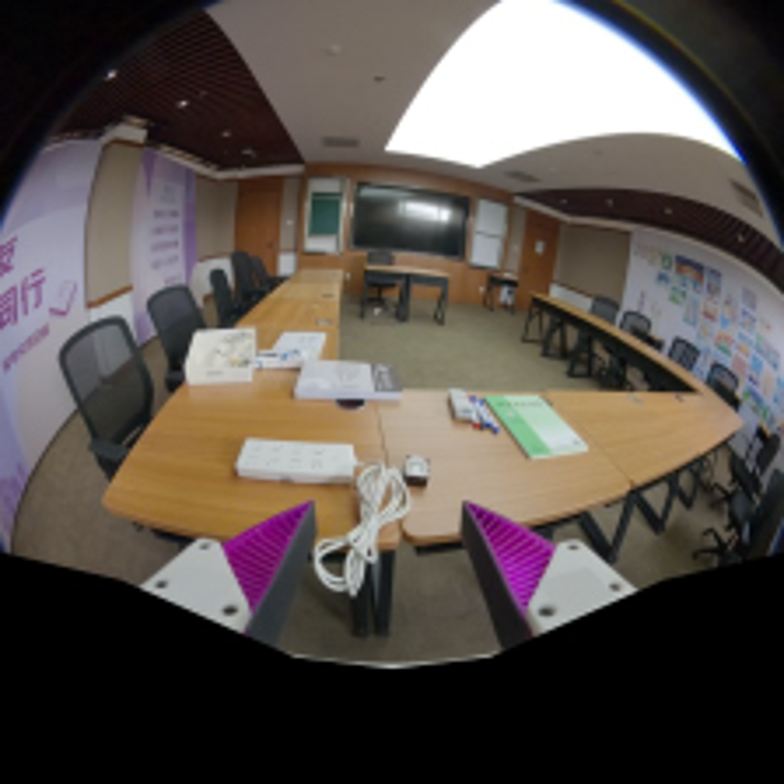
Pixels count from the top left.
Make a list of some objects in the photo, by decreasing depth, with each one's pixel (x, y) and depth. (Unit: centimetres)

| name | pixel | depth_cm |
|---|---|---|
| whiteboard | [484, 246] | 583.5 |
| whiteboard | [491, 218] | 554.0 |
| large black display screen | [393, 218] | 529.2 |
| black mesh office chair | [383, 257] | 493.0 |
| black mesh office chair | [607, 309] | 376.6 |
| black mesh office chair | [264, 278] | 312.5 |
| black mesh office chair | [246, 292] | 247.5 |
| black mesh office chair | [225, 309] | 200.7 |
| black mesh office chair | [176, 316] | 137.6 |
| thick white book | [320, 379] | 82.9 |
| white cardboard box | [215, 355] | 81.1 |
| green booklet | [530, 421] | 77.7 |
| white power strip | [260, 456] | 52.8 |

